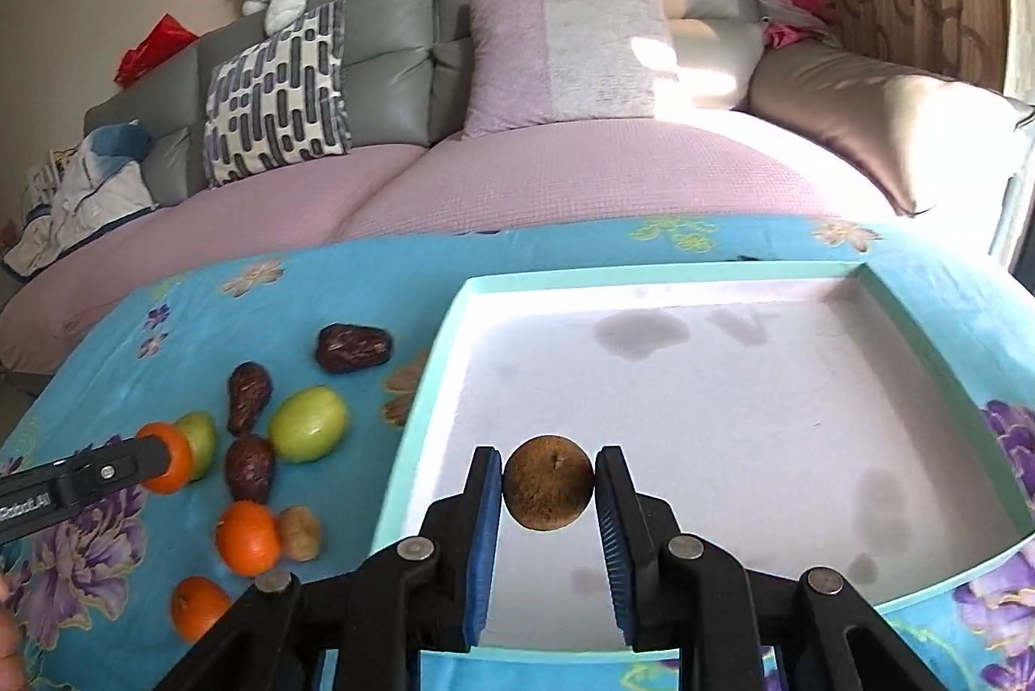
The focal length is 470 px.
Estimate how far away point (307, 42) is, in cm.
77.7
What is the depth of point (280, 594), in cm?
6.1
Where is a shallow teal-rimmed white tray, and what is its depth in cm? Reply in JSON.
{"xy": [697, 276], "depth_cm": 29.9}
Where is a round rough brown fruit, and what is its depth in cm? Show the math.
Position in the image: (549, 482)
Edge pixels: (548, 434), (548, 531)
Size in the image = 531 - 434 = 97 px
Physical size: about 2.6 cm
Distance = focal length * physical size / size in the image = 470 * 2.6 / 97 = 12.6 cm
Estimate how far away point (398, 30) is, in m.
0.905
